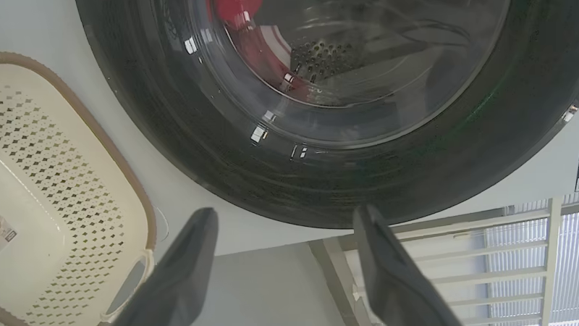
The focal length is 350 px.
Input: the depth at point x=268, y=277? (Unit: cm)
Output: About 116.4 centimeters.
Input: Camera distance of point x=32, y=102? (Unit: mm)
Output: About 400 millimeters.
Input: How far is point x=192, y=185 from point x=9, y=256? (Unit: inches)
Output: About 9.3 inches.
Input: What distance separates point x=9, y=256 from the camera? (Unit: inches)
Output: About 16.3 inches.
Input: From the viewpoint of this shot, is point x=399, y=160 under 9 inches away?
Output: No.
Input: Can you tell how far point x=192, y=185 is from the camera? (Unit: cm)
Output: About 48.2 centimeters.
